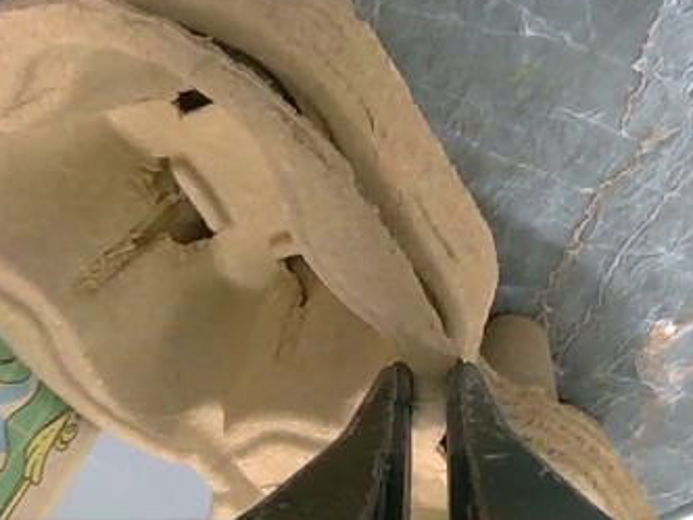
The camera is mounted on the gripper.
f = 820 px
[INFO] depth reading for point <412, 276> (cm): 13.7
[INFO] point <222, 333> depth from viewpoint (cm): 18.4
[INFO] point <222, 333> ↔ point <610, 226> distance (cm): 9.5
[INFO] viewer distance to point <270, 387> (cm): 17.4
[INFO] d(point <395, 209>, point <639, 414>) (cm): 14.0
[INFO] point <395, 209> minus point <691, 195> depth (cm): -4.4
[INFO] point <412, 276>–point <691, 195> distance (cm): 8.3
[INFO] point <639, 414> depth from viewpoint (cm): 23.9
